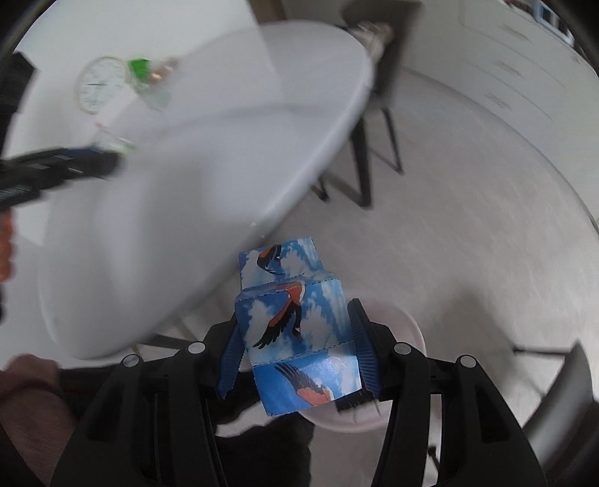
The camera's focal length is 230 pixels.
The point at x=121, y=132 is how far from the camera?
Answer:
Approximately 47.6 centimeters.
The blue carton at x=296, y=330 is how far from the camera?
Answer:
Approximately 10.2 centimeters.
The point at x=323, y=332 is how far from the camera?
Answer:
Approximately 10.4 centimeters.
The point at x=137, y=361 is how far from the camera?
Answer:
Approximately 6.1 centimeters.
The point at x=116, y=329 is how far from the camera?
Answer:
Approximately 21.6 centimeters.
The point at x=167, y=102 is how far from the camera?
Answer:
Approximately 43.6 centimeters.
